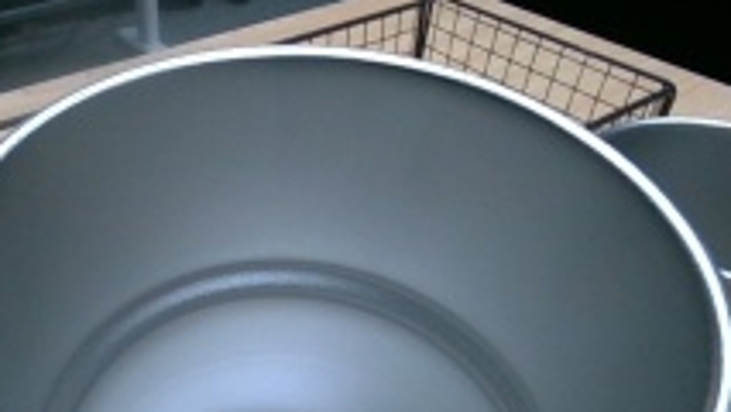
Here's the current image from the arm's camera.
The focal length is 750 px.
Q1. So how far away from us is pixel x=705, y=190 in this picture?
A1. 26.5 centimetres

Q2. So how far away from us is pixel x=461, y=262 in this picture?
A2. 10.0 centimetres

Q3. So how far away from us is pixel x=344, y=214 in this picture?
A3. 10.1 centimetres

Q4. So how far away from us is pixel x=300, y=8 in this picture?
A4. 243.6 centimetres

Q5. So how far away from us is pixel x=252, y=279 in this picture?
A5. 10.5 centimetres

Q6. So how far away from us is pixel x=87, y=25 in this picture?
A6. 211.8 centimetres

